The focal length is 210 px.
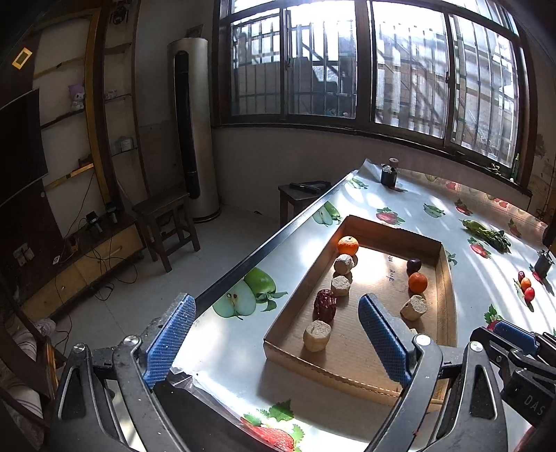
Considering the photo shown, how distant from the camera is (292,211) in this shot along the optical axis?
152.6 centimetres

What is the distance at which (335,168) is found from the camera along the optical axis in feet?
4.687

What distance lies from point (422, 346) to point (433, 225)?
1.706 ft

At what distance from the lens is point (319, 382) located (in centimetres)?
17.4

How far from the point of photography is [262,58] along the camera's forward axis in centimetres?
137.4

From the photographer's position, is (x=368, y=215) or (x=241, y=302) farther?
(x=368, y=215)

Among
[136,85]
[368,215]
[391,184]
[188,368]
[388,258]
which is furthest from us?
[136,85]

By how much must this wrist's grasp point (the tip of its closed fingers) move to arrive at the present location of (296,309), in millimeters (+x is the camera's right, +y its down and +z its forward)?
(23, 56, 118)

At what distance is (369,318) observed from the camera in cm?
9.4

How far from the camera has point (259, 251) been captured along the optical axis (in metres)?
0.351

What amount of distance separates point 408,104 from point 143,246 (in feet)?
7.240

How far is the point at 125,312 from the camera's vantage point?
1.040 metres

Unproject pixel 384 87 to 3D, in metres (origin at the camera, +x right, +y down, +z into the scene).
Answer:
(0.742, -1.013, 1.076)

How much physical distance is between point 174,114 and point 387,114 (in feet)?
5.547

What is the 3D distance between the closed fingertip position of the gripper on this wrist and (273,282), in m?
0.166

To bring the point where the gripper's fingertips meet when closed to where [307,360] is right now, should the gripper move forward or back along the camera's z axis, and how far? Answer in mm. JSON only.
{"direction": "forward", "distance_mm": 70}

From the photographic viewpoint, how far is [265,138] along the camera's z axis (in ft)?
5.279

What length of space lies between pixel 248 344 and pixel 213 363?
0.047 meters

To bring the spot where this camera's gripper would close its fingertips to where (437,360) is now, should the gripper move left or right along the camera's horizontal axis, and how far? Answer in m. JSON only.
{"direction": "right", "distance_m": 0.057}

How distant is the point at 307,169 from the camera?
155.1 centimetres

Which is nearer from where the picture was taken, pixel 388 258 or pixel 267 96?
pixel 388 258

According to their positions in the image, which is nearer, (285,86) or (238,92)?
(285,86)

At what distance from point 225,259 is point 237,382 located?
1.377m

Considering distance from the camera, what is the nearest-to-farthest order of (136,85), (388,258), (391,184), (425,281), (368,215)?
(425,281) < (388,258) < (368,215) < (391,184) < (136,85)

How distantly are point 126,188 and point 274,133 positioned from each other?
1314 mm

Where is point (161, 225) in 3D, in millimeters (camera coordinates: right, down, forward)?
(-1051, -81, 1743)

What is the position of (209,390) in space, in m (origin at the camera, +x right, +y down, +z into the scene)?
(-0.069, 0.157, 0.165)
